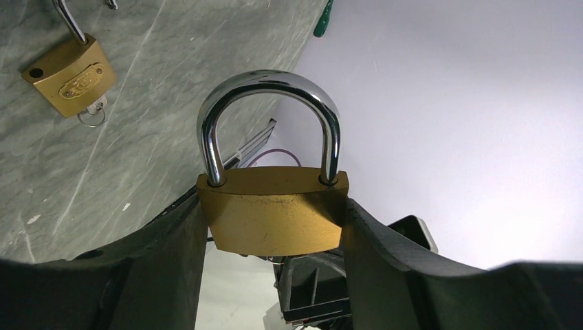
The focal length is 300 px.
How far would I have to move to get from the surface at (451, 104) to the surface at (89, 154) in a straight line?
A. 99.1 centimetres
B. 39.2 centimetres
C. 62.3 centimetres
C
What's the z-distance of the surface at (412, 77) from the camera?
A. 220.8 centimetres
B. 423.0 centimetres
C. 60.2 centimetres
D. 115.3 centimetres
C
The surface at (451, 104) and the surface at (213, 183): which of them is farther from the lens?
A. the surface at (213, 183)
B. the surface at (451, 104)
B
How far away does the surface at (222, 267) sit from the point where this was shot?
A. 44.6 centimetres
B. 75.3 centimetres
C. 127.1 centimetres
C
